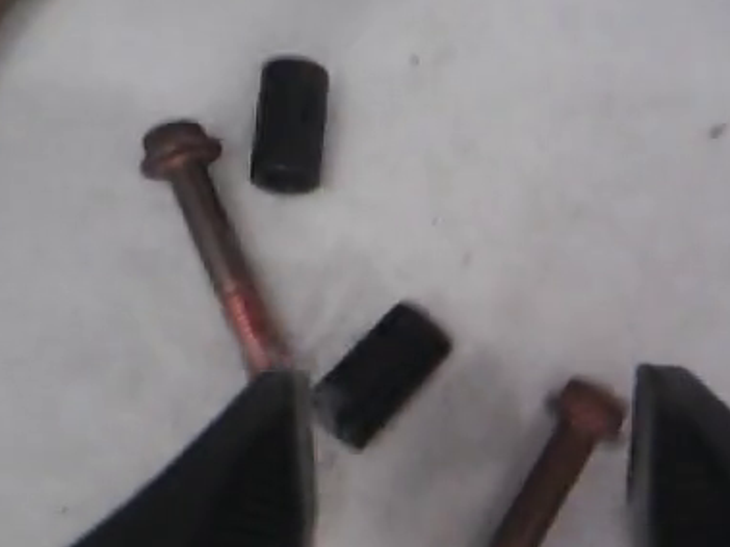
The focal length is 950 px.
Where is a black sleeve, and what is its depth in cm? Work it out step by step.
Pixel: (386, 370)
Endpoints: (326, 430), (434, 322)
Size in pixels = √((434 - 326)² + (430 - 322)²) = 153 px
Real size ≈ 3.2 cm
Depth = focal length · real size / size in pixels = 950 · 3.2 / 153 = 19.9 cm
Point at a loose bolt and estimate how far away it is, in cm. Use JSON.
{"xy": [519, 544], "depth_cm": 19.6}
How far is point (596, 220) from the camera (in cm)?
23.6
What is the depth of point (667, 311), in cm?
22.8
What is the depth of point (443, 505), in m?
0.21
